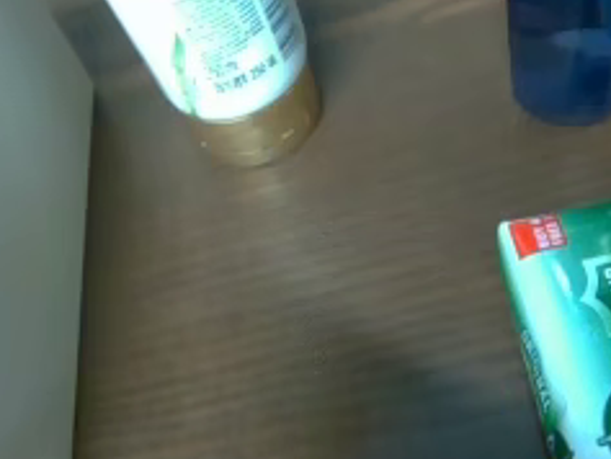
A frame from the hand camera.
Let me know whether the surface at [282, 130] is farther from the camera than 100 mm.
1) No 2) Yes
2
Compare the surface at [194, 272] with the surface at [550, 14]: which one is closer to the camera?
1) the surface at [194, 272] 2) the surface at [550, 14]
2
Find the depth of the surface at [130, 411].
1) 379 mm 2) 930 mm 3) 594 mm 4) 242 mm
4
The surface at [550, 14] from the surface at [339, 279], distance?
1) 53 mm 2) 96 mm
2
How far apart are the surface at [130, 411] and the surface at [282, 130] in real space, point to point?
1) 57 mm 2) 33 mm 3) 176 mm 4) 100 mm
4
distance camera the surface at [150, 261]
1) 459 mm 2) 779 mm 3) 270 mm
3
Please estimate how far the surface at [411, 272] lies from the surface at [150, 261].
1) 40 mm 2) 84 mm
2
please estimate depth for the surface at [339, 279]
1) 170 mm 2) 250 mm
2
